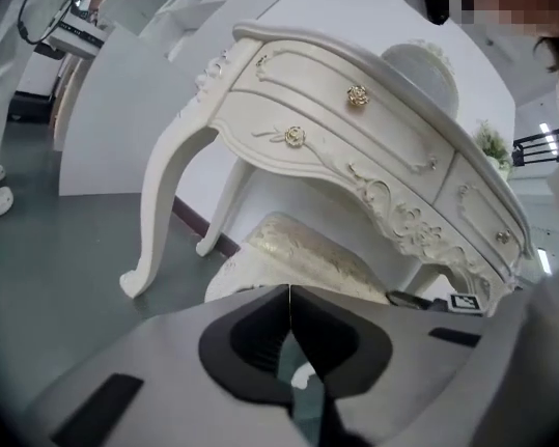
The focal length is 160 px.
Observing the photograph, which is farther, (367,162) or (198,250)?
(198,250)

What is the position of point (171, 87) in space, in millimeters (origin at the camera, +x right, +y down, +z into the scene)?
(-605, -717, 579)

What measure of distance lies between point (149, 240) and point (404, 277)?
97.9cm

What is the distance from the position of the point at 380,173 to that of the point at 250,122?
0.208 metres

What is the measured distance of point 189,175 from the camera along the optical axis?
0.832 meters

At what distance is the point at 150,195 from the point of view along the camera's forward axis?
27.0 centimetres

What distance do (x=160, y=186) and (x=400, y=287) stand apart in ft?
3.241

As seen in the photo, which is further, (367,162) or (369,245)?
(369,245)

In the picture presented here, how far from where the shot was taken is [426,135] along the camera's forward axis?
17.2 cm

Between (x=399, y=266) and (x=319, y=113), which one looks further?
(x=399, y=266)

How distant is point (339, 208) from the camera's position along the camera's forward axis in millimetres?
640

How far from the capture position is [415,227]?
8.05 inches

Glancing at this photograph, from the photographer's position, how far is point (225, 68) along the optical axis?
189mm

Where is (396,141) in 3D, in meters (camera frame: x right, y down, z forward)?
(0.179, -0.123, 0.183)

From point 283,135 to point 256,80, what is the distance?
108 millimetres

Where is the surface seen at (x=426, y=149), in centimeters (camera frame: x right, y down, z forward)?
(24.1, -11.7, 17.8)

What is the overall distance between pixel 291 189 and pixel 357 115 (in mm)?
507

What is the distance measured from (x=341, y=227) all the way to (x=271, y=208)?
1.094 ft

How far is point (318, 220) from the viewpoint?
0.685 meters

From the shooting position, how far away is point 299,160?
0.204 m

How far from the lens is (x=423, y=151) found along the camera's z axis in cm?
18.0
